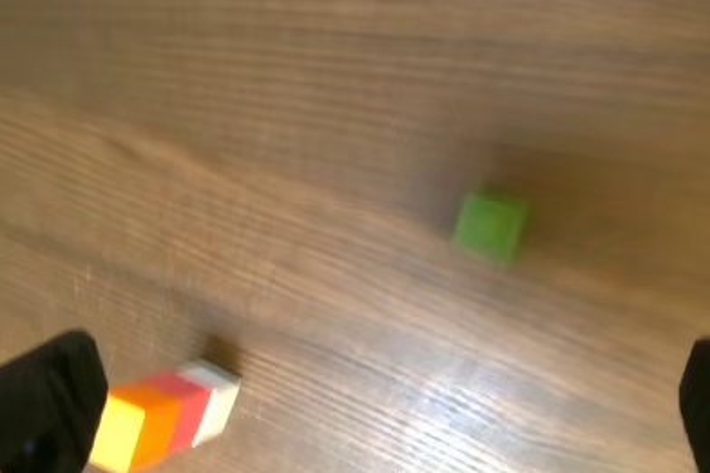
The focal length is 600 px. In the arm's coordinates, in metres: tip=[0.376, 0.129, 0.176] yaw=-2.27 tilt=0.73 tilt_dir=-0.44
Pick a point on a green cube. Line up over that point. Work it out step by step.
Green cube: pixel (493, 214)
Where the gripper would land: (483, 332)
Error right in the image ≈ 0.007 m
Error up in the image ≈ 0.052 m
Image right, in the arm's axes = (cos(yaw), sin(yaw)) = (cos(-2.27), sin(-2.27)) = (-0.644, -0.765)
Image up, in the arm's axes = (-sin(yaw), cos(yaw)) = (0.765, -0.644)
Move = error right * image right + error up * image up = 0.007 * (-0.644, -0.765) + 0.052 * (0.765, -0.644) = (0.035, -0.039) m
Goal = tip + move = (0.376, 0.129) + (0.035, -0.039) = (0.411, 0.090) m
Distance to move = sqrt(0.035^2 + (-0.039)^2) = 0.052 m
Lined up to begin with (within 0.02 m)? 0.052 >= 0.02, so no
